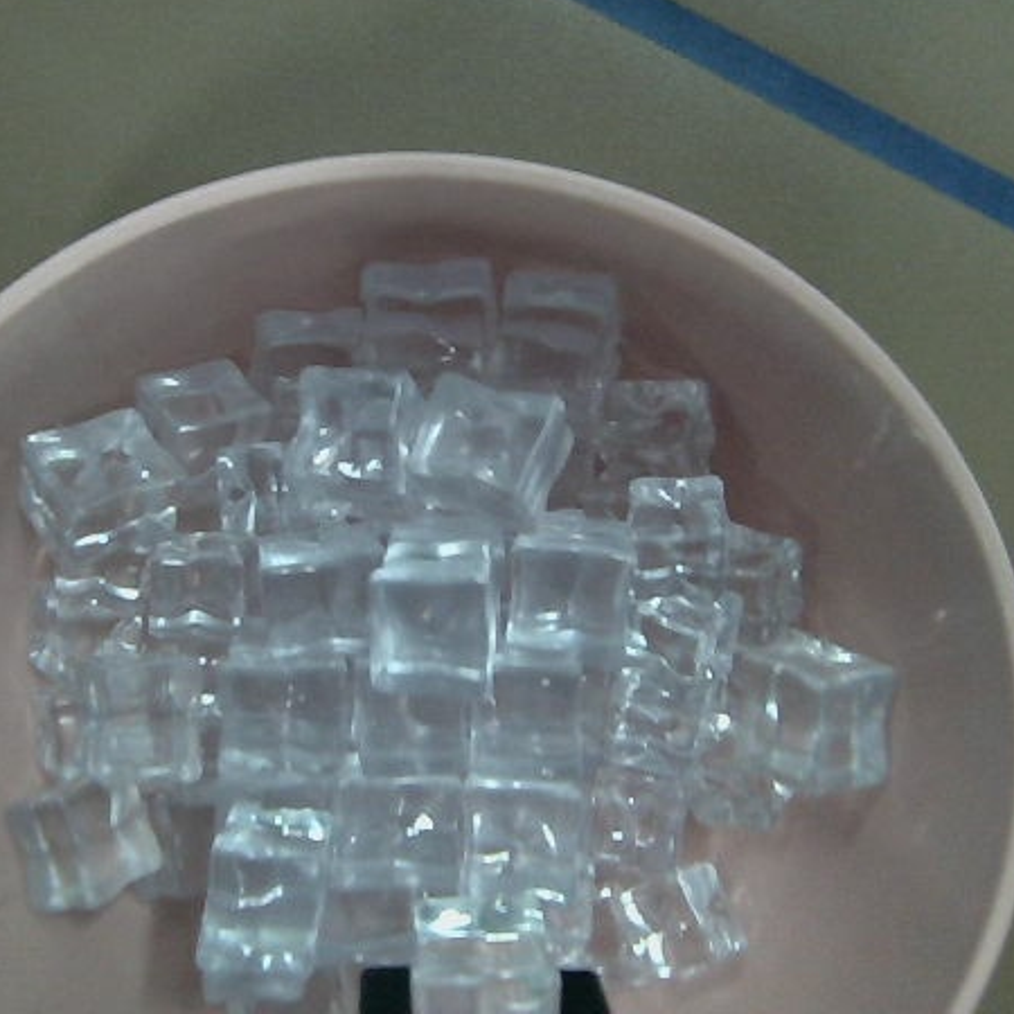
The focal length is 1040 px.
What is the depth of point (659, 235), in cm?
15.7
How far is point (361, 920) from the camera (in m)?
0.208
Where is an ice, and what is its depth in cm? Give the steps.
Position in the image: (84, 839)
Edges: (25, 864), (147, 823)
Span in the image = √((147 − 25)² + (864 − 823)²) = 129 px
Actual span ≈ 2.6 cm
Distance from the camera = focal length × actual span ÷ span in the image = 1040 × 2.6 ÷ 129 = 21.0 cm
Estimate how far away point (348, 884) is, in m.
0.207
